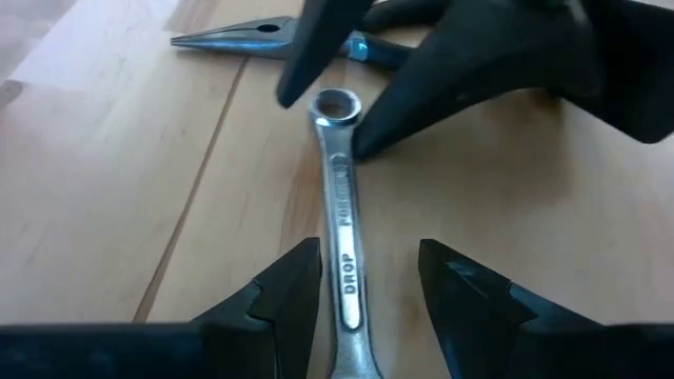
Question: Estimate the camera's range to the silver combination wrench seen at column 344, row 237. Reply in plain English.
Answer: The camera sees the silver combination wrench seen at column 344, row 237 at a depth of 10.0 cm.

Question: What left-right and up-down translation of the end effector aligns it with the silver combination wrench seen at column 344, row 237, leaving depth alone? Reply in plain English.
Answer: Depth aside, aligning with the silver combination wrench seen at column 344, row 237 needs a move of 0.9 cm left and 0.9 cm up.

